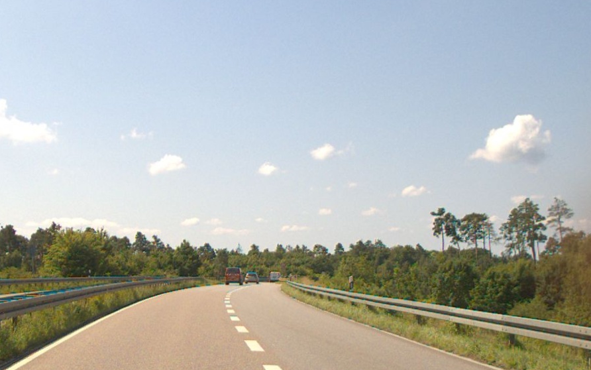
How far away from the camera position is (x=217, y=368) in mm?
16272

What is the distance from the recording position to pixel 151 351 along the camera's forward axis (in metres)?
19.3

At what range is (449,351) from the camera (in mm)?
21225

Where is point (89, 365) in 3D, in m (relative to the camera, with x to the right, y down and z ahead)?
(-3.18, 2.66, 16.27)

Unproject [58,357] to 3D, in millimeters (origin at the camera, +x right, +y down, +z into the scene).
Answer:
(-3929, 2726, 17368)

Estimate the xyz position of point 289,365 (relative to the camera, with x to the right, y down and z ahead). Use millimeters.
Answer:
(-100, 2765, 17182)

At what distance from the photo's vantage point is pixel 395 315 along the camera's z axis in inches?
1215

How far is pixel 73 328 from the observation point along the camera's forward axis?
25.5m

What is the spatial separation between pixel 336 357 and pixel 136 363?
12.5ft

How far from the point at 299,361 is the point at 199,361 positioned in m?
1.74

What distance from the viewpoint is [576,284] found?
82.1 meters

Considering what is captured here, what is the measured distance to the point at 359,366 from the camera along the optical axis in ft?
57.5

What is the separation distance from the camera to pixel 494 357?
19.1 metres

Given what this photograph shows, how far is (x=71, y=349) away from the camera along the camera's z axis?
62.5 feet
